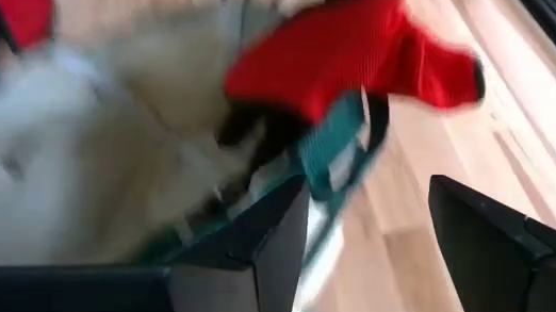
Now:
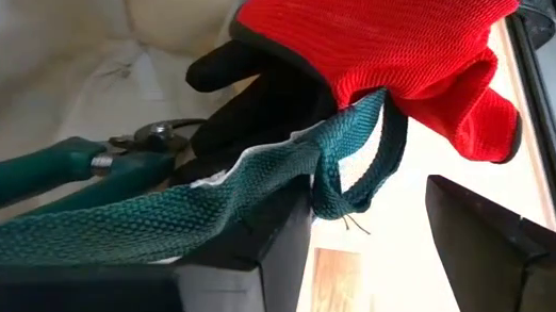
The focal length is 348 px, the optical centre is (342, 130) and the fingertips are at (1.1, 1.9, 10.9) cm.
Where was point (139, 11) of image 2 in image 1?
[165, 111]
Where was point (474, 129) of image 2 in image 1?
[436, 84]
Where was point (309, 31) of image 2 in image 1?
[275, 75]
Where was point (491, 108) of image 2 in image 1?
[448, 62]
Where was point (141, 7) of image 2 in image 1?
[165, 109]
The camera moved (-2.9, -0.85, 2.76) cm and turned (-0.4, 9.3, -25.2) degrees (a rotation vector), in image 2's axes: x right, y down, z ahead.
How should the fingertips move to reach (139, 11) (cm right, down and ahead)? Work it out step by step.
In image 1: (165, 111)
Lens distortion: small, but the point shifts too little to triangulate reliably
Depth by eye: about 20.5 cm
Right of the camera: about -12.1 cm
Down from the camera: about -7.1 cm
Offset = (right, down, depth) - fingertips = (-12.1, -7.1, 20.5) - (1.1, 1.9, 10.9) = (-13.2, -9.0, 9.6) cm
Would closing now pinch that exact spot? no
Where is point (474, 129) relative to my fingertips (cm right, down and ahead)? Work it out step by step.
In image 1: (436, 84)
Lens distortion: small
Corrected for the turn = (436, 84) rotated by (0.4, -9.3, 25.2) degrees = (390, 114)
Shift in x = 390 - 474 = -84 px
Pixels from centre = 390 - 342 = 48 px
Depth = (focal length * move right - pixels from centre * move ahead) / shift = (348 * (-2.9) - 48 * 2.76) / (-84) = (-1009.2 - 132.48) / (-84) = -1141.68 / (-84) = 13.6 cm
Right of the camera = (x - centre x) * depth / focal length = (474 - 342) * 13.6 / 348 = 5.2 cm
Down from the camera = (y - centre y) * depth / focal length = (129 - 130) * 13.6 / 348 = 0.0 cm
Offset = (right, down, depth) - fingertips = (5.2, 0.0, 13.6) - (1.1, 1.9, 10.9) = (4.1, -1.9, 2.7) cm
Would closing now pinch that exact spot? no
